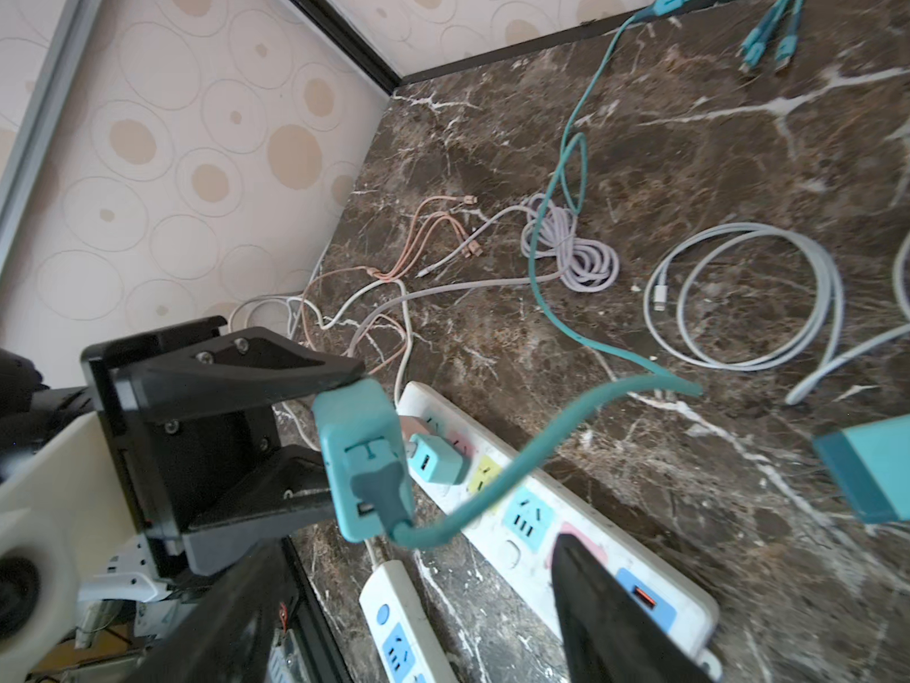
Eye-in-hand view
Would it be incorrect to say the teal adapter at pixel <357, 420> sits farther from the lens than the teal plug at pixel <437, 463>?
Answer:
yes
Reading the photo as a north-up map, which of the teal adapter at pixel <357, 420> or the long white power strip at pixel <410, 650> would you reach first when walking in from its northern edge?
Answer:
the teal adapter
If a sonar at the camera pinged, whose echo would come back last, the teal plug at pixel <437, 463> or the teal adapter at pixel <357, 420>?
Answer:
the teal plug
